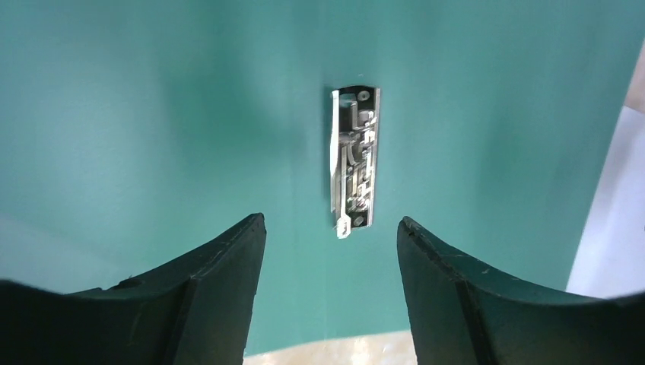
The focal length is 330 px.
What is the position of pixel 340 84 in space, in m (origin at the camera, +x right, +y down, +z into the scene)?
(0.008, -0.060, 0.200)

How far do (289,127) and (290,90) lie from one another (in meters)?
0.022

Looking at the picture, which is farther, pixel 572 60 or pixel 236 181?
pixel 572 60

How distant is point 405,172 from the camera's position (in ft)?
0.762

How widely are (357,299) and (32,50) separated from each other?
255 mm

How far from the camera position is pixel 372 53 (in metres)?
0.198

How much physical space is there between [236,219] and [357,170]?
0.283ft

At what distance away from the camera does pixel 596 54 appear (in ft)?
0.763

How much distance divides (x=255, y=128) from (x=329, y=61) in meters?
0.059

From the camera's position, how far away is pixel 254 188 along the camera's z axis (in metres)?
0.211

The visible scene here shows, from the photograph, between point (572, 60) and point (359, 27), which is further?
point (572, 60)

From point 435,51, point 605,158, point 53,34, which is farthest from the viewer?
point 605,158

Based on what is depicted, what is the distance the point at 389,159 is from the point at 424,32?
8.2 centimetres

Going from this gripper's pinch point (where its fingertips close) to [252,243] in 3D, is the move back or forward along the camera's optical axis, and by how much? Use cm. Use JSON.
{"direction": "back", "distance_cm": 2.2}

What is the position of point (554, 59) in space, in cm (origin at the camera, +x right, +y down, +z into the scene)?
(15.8, -8.6, 22.6)

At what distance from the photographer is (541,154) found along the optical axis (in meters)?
0.253

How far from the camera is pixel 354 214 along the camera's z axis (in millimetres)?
232

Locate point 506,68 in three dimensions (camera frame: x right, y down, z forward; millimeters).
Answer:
(121, -78, 221)

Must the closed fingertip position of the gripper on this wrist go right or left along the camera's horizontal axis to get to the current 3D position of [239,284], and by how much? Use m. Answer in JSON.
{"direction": "left", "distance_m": 0.030}

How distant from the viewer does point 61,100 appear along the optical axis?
0.171m

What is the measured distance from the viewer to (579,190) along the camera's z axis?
0.275 metres

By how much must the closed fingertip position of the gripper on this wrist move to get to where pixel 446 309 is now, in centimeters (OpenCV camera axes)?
(3.1, 1.4, -6.4)

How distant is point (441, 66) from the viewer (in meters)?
0.210

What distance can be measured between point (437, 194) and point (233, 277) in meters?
0.181

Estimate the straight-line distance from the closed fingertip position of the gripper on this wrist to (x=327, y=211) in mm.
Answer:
80

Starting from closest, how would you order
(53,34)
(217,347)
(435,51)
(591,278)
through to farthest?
(217,347) < (53,34) < (435,51) < (591,278)
